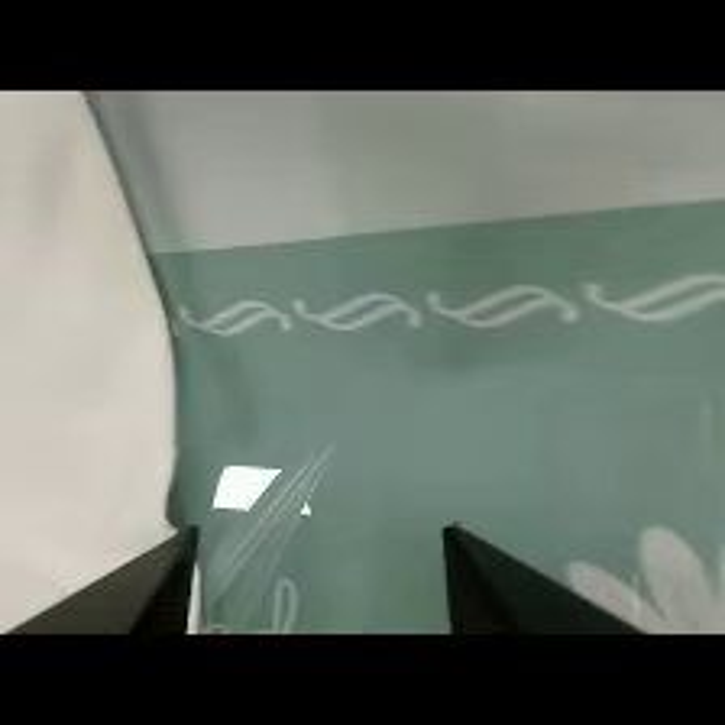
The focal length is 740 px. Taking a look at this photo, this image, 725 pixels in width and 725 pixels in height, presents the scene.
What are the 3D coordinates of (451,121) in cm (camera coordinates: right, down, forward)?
(3.0, -6.2, 16.2)

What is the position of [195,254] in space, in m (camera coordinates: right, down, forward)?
(-0.033, -0.042, 0.207)

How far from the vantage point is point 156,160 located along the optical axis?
19.5cm

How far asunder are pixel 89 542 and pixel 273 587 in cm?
7.3

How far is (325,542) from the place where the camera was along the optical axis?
0.242m

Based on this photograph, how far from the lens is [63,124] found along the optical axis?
20.0 centimetres

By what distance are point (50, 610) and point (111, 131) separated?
0.125 meters

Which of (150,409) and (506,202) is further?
(150,409)

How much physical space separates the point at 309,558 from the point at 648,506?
0.357 ft

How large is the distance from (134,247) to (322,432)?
0.077 metres

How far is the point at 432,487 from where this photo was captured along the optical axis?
0.699ft

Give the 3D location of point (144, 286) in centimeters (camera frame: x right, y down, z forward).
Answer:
(-5.1, -3.5, 22.3)

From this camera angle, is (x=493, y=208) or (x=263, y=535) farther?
(x=263, y=535)

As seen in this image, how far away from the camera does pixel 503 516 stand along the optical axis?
207mm

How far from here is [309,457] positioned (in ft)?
0.751

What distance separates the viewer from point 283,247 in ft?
0.637

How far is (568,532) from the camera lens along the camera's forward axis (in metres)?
0.201

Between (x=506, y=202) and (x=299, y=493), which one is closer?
(x=506, y=202)

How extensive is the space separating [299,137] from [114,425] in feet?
0.398

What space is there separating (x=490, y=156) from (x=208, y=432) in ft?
0.404

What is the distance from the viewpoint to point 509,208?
16.6cm
